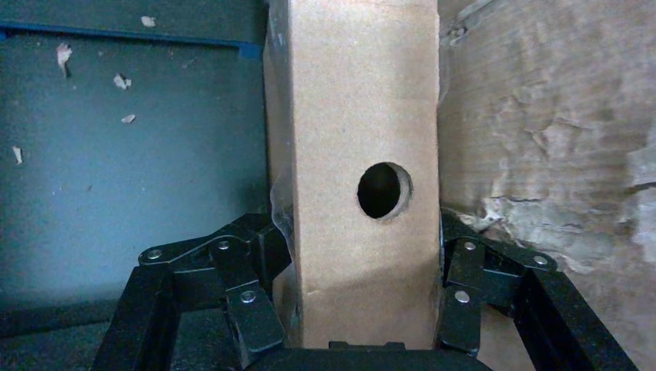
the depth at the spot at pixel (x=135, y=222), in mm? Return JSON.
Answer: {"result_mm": 227}
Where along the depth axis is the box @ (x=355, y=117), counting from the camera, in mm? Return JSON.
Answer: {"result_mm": 113}
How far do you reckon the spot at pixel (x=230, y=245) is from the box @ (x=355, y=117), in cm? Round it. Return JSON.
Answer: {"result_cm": 6}
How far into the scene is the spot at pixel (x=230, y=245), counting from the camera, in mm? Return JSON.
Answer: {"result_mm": 113}
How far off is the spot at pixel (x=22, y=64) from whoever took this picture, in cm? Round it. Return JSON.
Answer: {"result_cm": 20}
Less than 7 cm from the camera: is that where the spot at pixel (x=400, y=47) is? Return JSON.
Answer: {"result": false}
